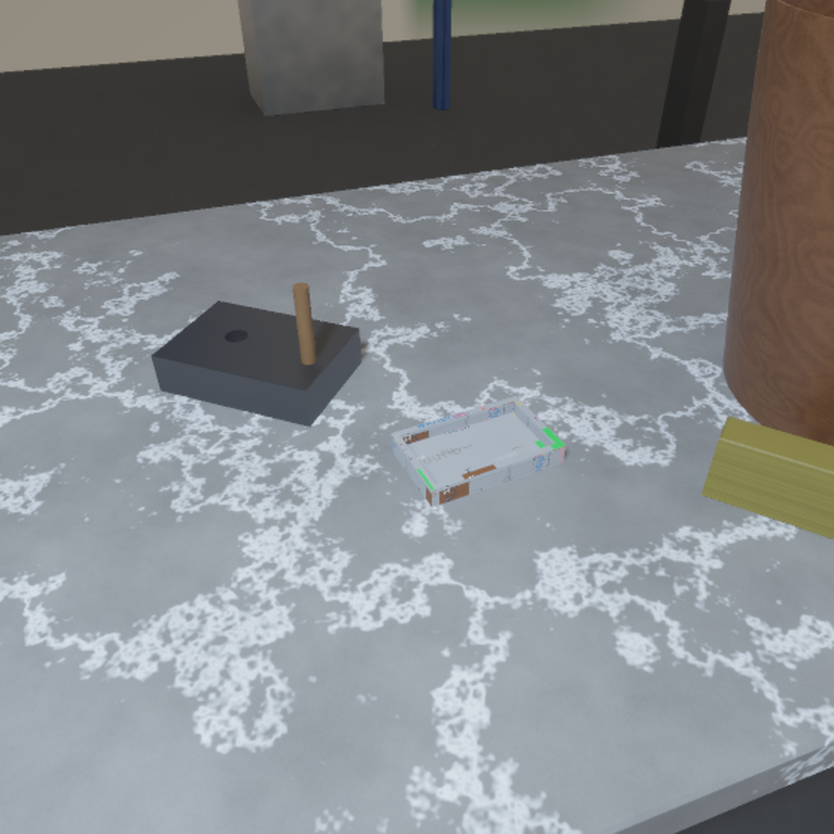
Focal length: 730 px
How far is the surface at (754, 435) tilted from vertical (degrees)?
about 90°
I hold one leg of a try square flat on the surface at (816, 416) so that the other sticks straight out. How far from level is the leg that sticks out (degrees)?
about 9°
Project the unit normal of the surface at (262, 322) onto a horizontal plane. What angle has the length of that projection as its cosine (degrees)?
about 90°
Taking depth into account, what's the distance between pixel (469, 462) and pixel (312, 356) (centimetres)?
about 12 cm
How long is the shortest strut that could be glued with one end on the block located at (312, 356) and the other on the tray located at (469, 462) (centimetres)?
about 5 cm
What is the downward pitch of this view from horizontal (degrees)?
about 38°
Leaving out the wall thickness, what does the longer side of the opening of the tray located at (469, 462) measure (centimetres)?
about 8 cm
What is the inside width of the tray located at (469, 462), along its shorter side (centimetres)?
about 4 cm
